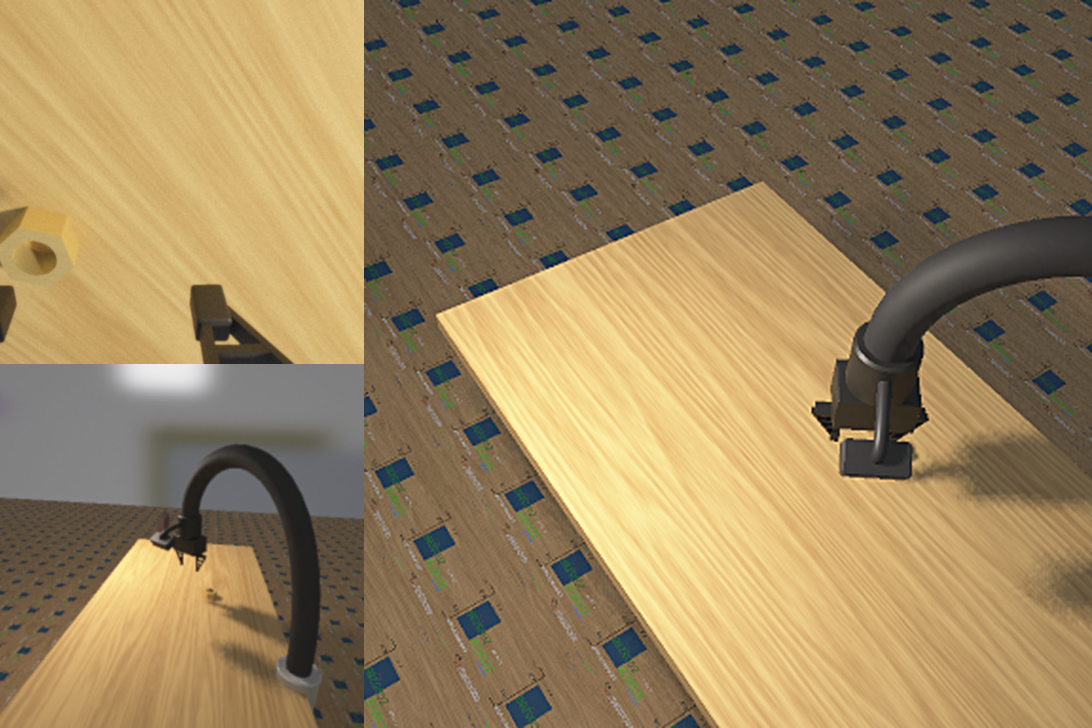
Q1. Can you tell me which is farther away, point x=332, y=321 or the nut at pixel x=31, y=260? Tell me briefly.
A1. Point x=332, y=321, by depth.

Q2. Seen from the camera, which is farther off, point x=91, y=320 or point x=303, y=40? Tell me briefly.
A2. It would be point x=91, y=320.

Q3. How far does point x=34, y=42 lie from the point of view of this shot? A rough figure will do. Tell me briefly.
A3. The camera is 0.18 m from point x=34, y=42.

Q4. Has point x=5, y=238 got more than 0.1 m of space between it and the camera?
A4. yes

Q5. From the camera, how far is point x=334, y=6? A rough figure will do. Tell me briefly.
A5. Roughly 0.19 m.

